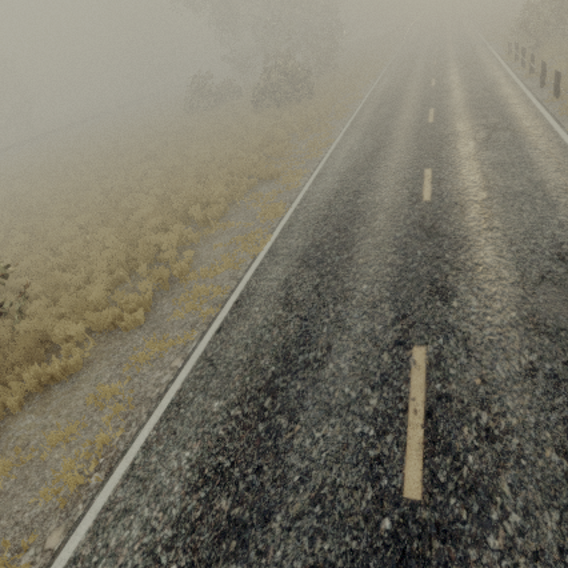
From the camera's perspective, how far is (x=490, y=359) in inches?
222

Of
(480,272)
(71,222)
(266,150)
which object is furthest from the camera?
(266,150)

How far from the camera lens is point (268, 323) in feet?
24.6

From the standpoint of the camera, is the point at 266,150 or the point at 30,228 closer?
the point at 30,228

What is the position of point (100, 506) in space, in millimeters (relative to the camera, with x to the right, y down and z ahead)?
(-2205, 2653, 5270)

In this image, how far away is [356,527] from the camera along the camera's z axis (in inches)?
168

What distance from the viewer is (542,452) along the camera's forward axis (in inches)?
176

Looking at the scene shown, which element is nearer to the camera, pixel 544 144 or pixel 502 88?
pixel 544 144

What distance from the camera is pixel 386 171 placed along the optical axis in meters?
12.5

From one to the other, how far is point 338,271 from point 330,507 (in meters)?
4.66

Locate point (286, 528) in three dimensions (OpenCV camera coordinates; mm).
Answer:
(19, 2442, 4423)

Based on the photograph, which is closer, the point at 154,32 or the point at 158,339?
the point at 158,339

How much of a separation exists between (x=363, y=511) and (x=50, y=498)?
4.08m

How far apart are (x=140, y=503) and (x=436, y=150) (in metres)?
12.2

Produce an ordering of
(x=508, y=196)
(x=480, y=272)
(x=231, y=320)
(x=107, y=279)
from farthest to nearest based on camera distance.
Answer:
(x=107, y=279) > (x=508, y=196) > (x=231, y=320) > (x=480, y=272)

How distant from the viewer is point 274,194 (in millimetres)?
13538

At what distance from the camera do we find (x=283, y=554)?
4227mm

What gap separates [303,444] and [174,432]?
6.19 feet

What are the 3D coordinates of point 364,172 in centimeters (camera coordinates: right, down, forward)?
(246, -342, 1286)

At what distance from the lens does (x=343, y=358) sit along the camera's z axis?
6281 millimetres

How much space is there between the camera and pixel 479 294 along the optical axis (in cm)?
679
